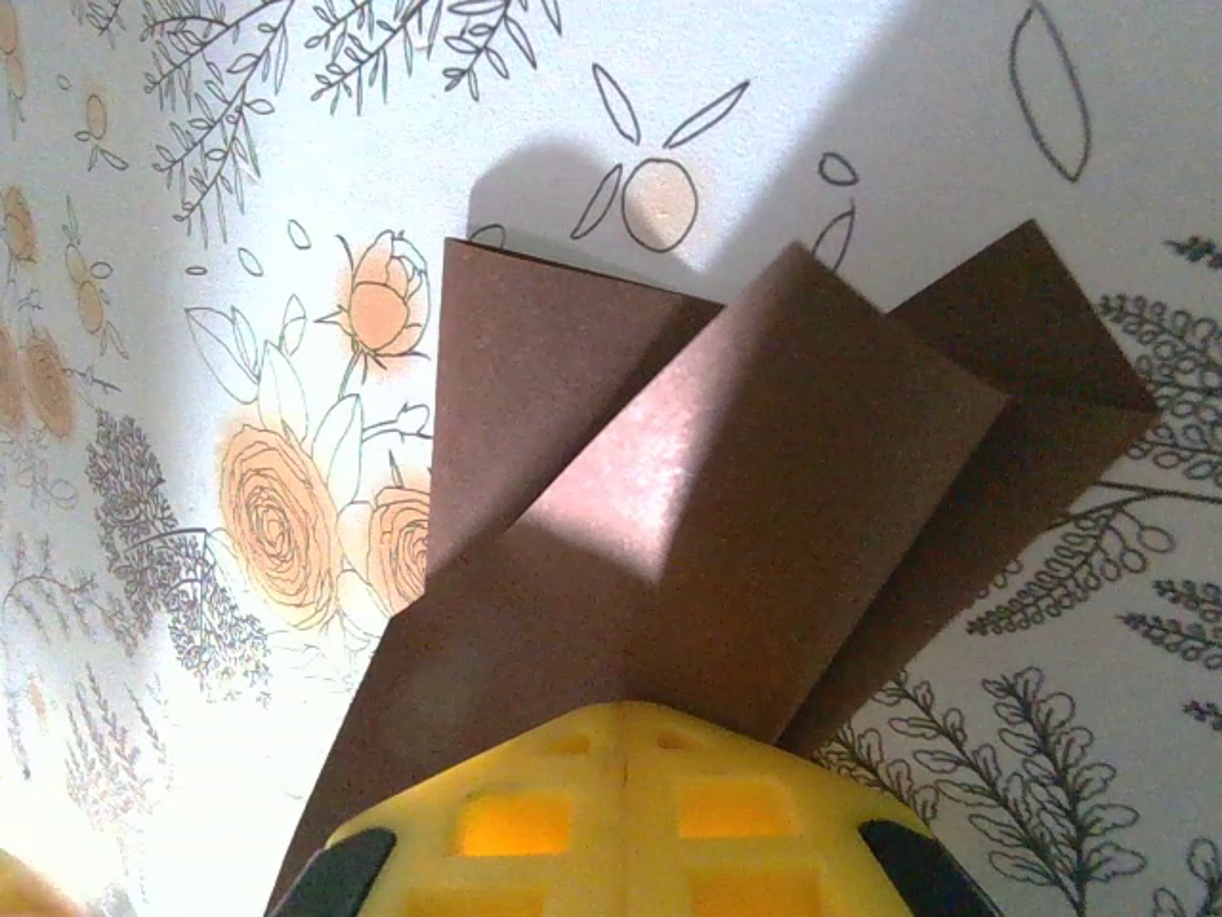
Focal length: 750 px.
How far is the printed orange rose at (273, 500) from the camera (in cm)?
13.7
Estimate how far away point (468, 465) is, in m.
0.101
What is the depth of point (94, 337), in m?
0.168
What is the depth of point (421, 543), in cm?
11.1
